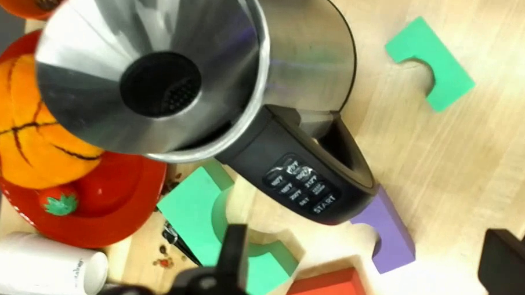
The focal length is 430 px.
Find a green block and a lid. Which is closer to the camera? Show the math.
Green block: at (417, 43), depth ≈ 35.9 cm
Lid: at (146, 56), depth ≈ 18.6 cm
Depths: 18.6 < 35.9
Closer to the camera: lid
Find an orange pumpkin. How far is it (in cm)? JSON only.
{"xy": [30, 152], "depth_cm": 41.9}
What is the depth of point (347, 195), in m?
0.260
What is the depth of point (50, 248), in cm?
52.1
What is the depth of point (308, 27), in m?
0.286
